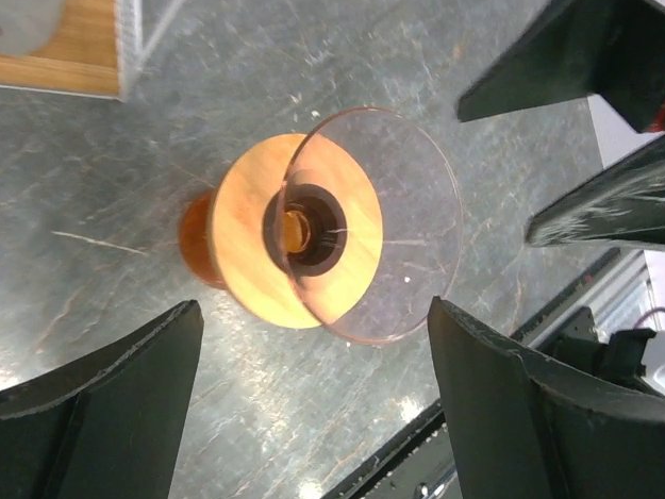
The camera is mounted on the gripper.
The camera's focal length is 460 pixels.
So how far away from us is the spot at pixel (111, 394) in this picture? Give it in millimeters. A rough figure will do. about 82 mm
How far from the camera would you say the spot at pixel (240, 227) is? Give it in millimeters. A rough figure will do. about 261 mm
From where the camera sits, does the spot at pixel (589, 248) lie nearer than the spot at pixel (310, 206)? Answer yes or no. no
What's the length of the vector from the spot at pixel (310, 206) to the spot at pixel (309, 20)? Give it in millimeters. A rough figure will do. about 252 mm
how far away is the spot at pixel (20, 402) from the camera in this shot
Give it in millimeters. A rough figure will do. about 69 mm
